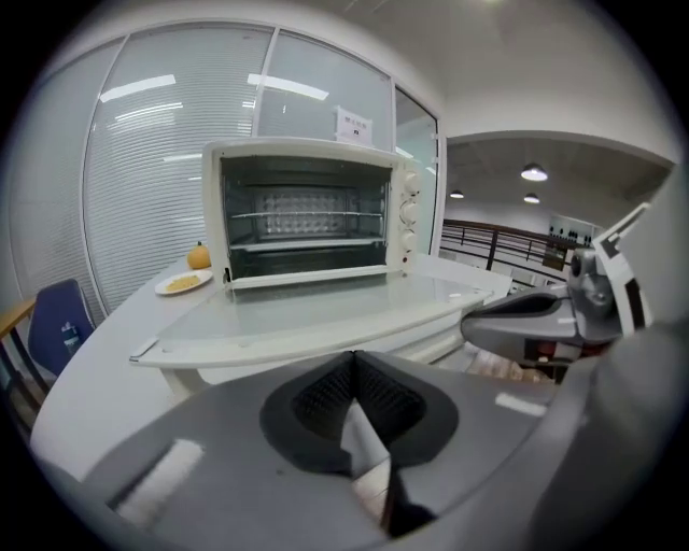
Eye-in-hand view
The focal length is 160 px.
estimated depth of the point at (457, 201) - 481.7 cm
distance from camera to the point at (462, 168) - 398.0 cm
distance camera to the point at (376, 128) - 100.8 cm
